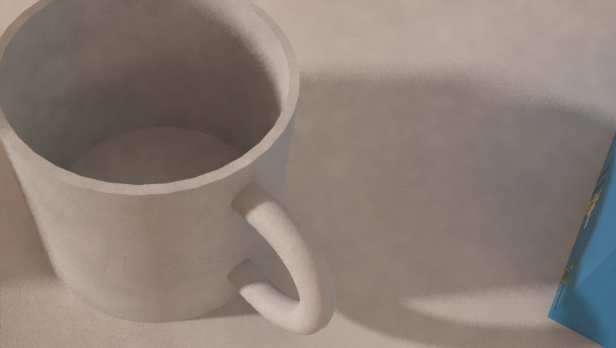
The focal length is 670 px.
Relative to the camera, is pixel (105, 275) nearer than pixel (228, 168)? no
Relative to the camera, is pixel (266, 228) nearer than pixel (609, 278)? yes
how far away is pixel (124, 137) from the camera in this shot
In cm, please. Don't use digits. twenty-six centimetres
From this vantage point, how far off is pixel (256, 143) in cm? Don't use digits. twenty-five centimetres
Compute the norm of the vector from pixel (105, 275) to pixel (604, 325). In cm, please. Don't use digits. seventeen centimetres
Tell me the distance from the viewpoint to pixel (604, 325). In cm, please. Don't use digits. twenty-three centimetres
In the actual world, pixel (124, 137) is how far from pixel (266, 228) in cm? Don't use digits. eleven centimetres
